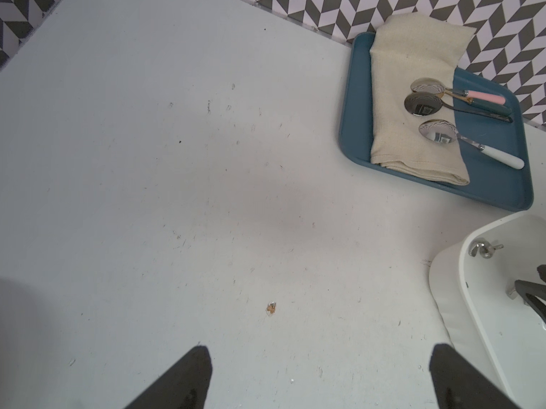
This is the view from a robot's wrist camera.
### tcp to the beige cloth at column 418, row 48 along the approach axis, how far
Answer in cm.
37.1 cm

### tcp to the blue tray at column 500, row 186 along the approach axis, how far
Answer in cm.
28.2 cm

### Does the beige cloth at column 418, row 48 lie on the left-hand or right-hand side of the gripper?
Right

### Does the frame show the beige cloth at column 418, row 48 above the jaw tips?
Yes

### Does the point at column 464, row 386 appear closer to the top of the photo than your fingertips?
No

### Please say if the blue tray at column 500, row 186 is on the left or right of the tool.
Right

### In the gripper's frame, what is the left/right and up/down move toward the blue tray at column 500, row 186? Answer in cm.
30.8 cm to the right, 5.2 cm down

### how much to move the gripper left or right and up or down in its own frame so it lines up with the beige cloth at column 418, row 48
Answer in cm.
18.3 cm to the right, 12.6 cm up

